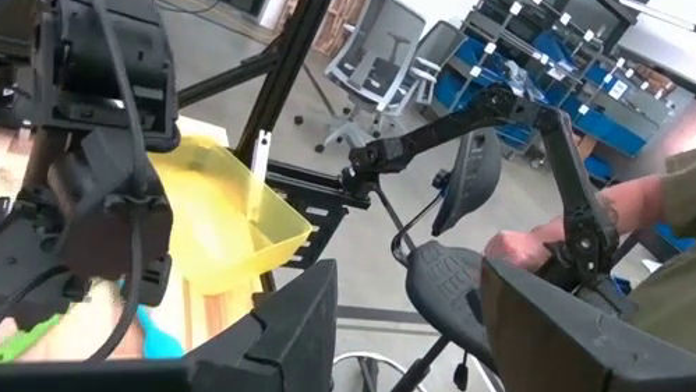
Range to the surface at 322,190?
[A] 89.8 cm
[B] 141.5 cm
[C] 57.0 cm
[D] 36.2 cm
[A] 89.8 cm
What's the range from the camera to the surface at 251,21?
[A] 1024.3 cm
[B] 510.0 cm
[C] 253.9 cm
[B] 510.0 cm
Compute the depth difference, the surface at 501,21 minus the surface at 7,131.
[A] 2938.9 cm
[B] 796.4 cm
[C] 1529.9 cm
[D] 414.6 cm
[D] 414.6 cm
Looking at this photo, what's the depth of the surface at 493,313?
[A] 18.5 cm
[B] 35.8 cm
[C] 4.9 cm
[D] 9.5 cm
[D] 9.5 cm
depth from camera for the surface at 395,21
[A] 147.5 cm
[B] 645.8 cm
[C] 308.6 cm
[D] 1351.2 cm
[C] 308.6 cm
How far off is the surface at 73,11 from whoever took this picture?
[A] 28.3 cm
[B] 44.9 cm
[A] 28.3 cm
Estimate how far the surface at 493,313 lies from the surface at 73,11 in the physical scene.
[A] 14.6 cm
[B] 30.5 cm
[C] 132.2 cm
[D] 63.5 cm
[B] 30.5 cm
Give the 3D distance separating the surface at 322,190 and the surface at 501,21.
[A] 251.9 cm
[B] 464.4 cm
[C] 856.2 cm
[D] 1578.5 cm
[B] 464.4 cm
